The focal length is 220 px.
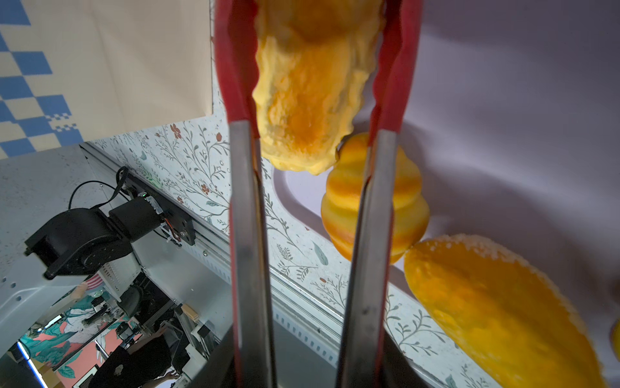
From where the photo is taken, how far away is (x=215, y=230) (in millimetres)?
341

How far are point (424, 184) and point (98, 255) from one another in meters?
0.43

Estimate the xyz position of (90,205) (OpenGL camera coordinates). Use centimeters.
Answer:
(-58.9, -4.3, -58.6)

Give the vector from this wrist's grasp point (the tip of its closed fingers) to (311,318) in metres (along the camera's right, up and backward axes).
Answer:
(0.005, -0.121, -0.212)

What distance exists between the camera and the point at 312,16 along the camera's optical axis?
9.2 cm

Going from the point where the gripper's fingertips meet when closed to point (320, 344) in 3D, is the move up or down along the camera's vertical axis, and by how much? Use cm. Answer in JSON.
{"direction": "down", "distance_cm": 16.6}

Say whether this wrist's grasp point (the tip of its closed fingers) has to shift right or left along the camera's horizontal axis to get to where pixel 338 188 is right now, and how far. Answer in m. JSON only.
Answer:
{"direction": "right", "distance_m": 0.020}

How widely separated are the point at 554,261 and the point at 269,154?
175 millimetres

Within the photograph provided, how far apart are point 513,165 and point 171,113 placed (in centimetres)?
24.4

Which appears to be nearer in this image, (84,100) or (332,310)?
(84,100)

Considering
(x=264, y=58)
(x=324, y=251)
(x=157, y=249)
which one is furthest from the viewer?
(x=157, y=249)

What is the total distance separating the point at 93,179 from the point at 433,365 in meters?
0.81

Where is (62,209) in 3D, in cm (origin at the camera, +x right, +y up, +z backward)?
(-61.5, -4.9, -54.2)

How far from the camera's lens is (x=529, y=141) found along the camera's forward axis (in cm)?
10.6

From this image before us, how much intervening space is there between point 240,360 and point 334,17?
0.387ft

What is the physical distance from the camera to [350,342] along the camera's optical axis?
55 millimetres

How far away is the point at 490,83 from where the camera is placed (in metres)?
0.10

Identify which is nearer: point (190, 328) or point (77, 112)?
point (77, 112)

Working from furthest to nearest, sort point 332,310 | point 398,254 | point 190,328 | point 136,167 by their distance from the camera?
point 190,328
point 136,167
point 332,310
point 398,254

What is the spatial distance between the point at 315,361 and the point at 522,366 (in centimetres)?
33.8

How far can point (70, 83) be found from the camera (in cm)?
12.7

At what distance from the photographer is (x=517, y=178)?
115 millimetres

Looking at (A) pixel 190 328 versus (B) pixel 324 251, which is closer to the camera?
(B) pixel 324 251

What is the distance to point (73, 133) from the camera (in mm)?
134

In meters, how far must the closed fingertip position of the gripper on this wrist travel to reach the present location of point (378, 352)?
0.04

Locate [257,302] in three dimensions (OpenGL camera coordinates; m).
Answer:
(-0.013, -0.028, -0.057)

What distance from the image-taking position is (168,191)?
36.9 centimetres
